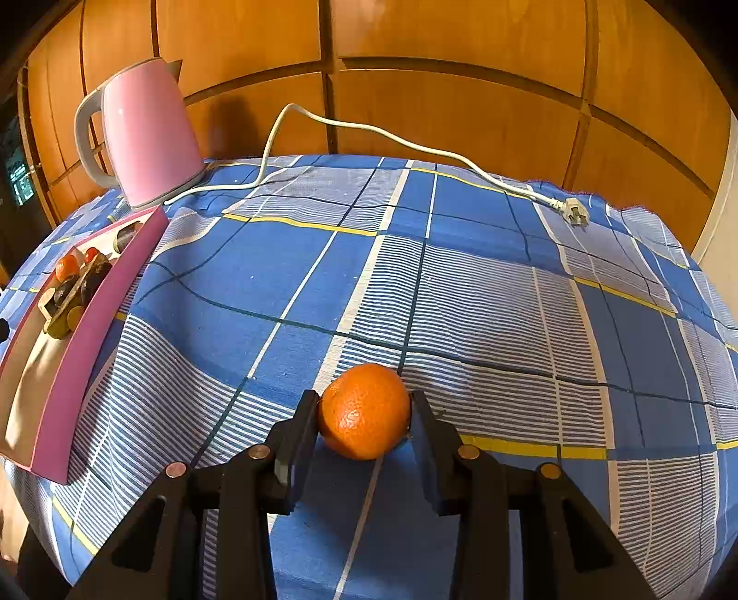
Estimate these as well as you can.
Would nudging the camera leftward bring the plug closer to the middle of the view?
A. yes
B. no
B
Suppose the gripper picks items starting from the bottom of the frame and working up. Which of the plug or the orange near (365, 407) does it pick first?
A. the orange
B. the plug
A
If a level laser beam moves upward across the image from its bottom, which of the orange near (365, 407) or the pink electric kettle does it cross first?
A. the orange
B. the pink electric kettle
A
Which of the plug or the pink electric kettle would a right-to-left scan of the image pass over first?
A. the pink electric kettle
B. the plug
B
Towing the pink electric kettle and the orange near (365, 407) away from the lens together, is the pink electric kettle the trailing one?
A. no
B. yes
A
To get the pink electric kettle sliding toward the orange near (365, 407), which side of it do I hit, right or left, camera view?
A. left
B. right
A
